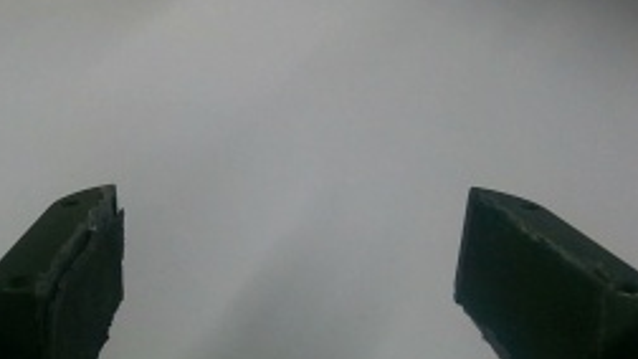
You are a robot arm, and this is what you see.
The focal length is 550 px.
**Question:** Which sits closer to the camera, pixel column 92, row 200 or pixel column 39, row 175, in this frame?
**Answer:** pixel column 92, row 200

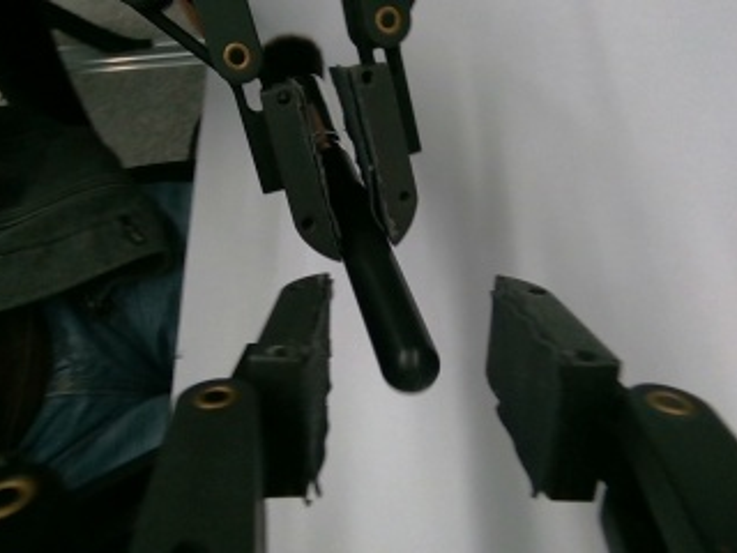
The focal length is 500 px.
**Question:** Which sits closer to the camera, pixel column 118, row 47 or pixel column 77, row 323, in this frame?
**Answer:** pixel column 77, row 323

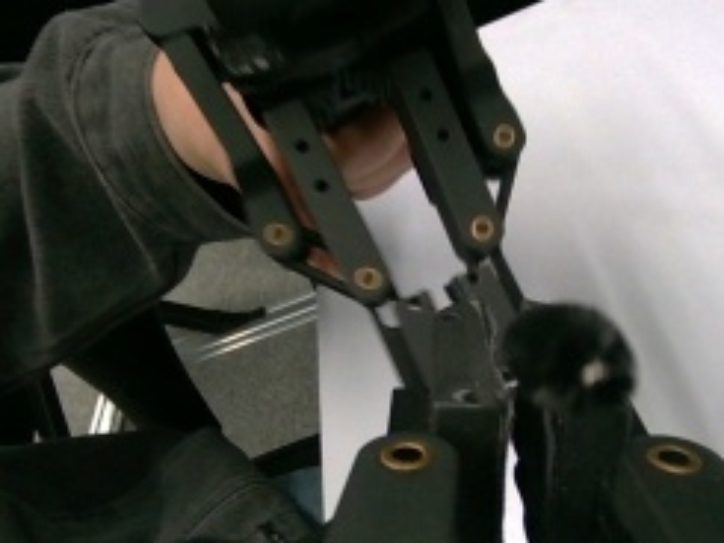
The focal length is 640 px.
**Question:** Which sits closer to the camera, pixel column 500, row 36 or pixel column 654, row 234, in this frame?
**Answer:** pixel column 654, row 234

